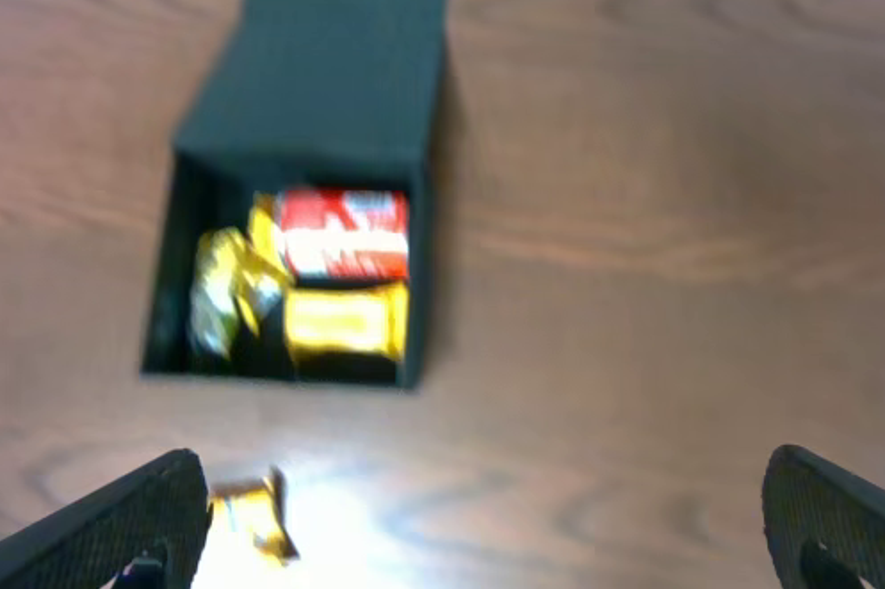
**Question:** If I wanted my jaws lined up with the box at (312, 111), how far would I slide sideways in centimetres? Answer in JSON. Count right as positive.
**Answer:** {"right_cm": -13.6}

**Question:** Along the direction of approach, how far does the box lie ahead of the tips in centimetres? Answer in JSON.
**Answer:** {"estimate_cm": 41.4}

